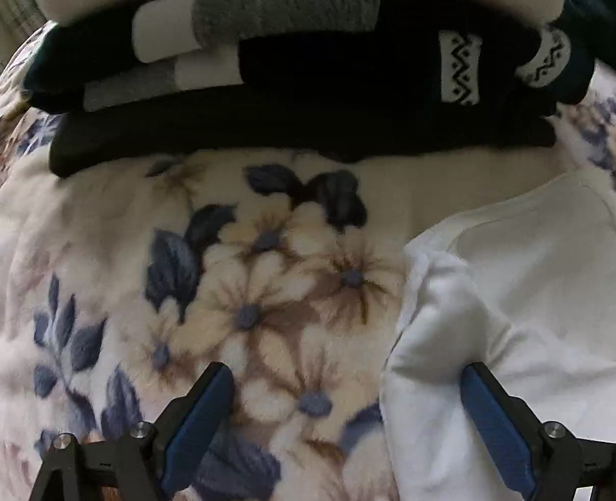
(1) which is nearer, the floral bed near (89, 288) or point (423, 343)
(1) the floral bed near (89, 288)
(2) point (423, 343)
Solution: (2) point (423, 343)
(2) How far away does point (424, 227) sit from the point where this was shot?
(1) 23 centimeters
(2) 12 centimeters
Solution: (2) 12 centimeters
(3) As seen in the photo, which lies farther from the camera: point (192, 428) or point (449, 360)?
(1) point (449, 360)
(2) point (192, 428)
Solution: (1) point (449, 360)
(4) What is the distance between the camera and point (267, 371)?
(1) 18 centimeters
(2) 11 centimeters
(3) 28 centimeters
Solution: (2) 11 centimeters
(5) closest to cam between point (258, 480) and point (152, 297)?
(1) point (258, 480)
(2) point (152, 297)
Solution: (1) point (258, 480)
